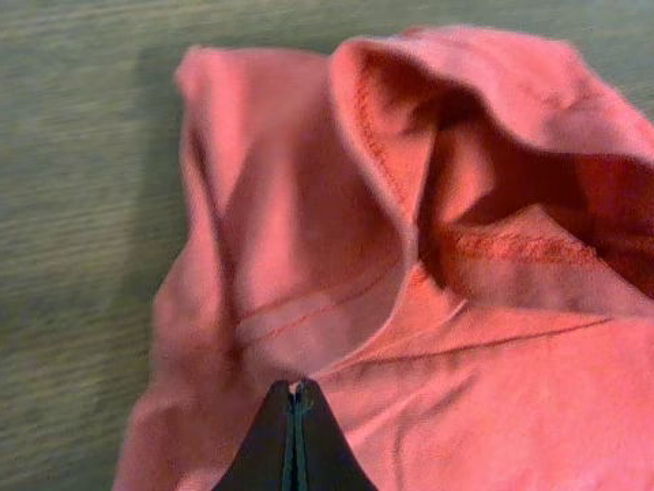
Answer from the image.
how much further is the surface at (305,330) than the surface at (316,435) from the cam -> 4.5cm
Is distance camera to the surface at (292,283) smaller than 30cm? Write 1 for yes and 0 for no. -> 1
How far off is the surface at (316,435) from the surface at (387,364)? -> 5.9cm
